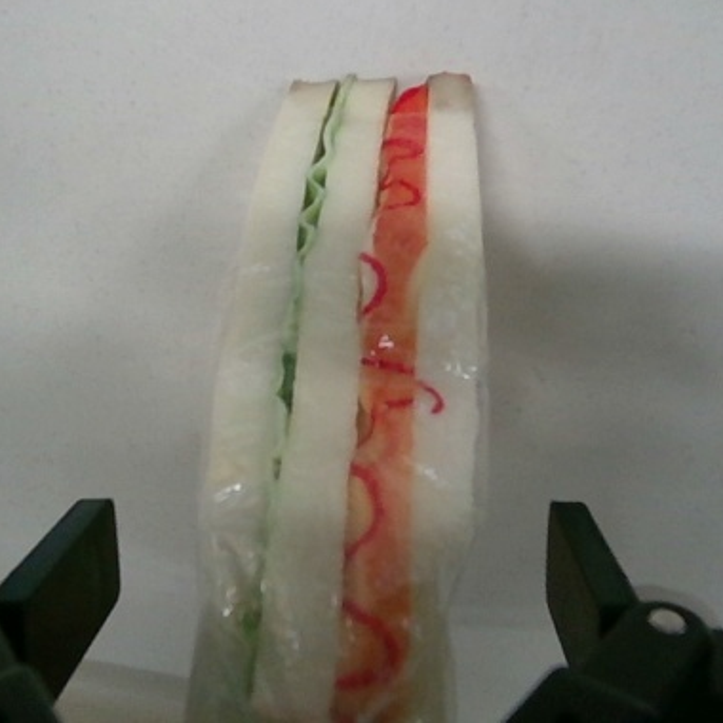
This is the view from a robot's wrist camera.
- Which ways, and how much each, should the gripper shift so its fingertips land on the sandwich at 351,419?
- 0.2 inches to the right; 1.3 inches up; 1.2 inches back
